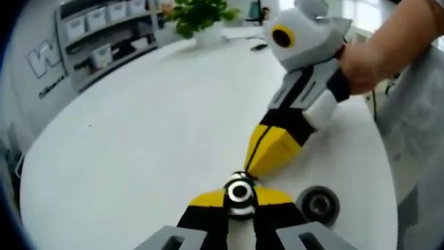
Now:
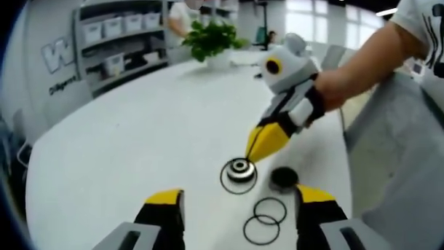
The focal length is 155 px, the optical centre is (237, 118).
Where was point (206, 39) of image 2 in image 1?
[192, 12]
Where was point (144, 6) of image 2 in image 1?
out of view
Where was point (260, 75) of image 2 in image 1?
[260, 47]
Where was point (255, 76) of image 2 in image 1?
[253, 49]
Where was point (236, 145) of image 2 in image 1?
[235, 147]
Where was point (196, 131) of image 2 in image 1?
[177, 127]
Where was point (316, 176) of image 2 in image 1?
[358, 191]
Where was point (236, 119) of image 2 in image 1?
[233, 104]
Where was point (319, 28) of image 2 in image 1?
hidden
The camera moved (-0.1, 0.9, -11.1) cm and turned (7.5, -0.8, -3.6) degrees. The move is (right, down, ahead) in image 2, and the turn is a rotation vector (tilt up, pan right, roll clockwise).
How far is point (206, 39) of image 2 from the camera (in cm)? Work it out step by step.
Match in image 1: (192, 12)
Lens distortion: too large to triangulate
Estimated depth ≈ 72.7 cm
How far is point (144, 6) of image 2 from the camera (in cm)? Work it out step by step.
Match in image 1: out of view, so can't triangulate
Estimated depth ≈ 169.9 cm
